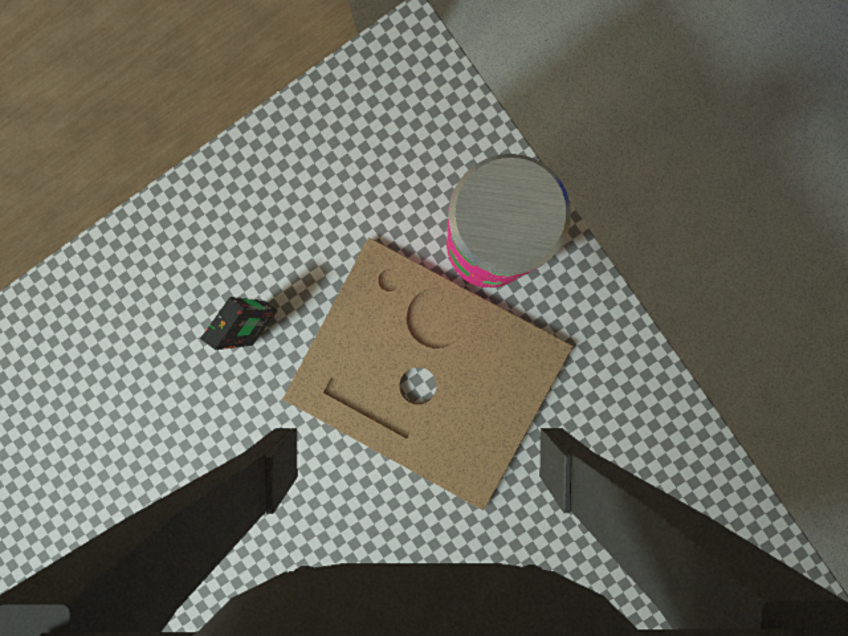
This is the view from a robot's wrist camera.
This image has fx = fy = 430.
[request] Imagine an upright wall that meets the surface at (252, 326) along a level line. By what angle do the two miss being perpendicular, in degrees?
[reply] 90 deg
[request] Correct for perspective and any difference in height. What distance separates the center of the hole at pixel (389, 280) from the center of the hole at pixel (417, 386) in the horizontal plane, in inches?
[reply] 4 inches
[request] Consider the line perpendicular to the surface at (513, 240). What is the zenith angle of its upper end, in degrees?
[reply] 0 deg
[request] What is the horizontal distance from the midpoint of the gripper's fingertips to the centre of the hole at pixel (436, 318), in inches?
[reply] 2 inches
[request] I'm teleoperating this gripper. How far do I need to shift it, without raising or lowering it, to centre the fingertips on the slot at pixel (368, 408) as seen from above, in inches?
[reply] 2 inches
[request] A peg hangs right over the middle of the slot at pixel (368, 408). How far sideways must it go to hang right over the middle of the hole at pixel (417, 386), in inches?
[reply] 2 inches
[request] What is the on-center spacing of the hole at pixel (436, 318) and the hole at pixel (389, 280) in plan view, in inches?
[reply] 2 inches
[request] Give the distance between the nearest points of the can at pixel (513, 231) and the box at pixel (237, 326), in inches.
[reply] 6 inches
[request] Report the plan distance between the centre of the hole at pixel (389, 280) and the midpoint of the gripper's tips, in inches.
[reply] 4 inches
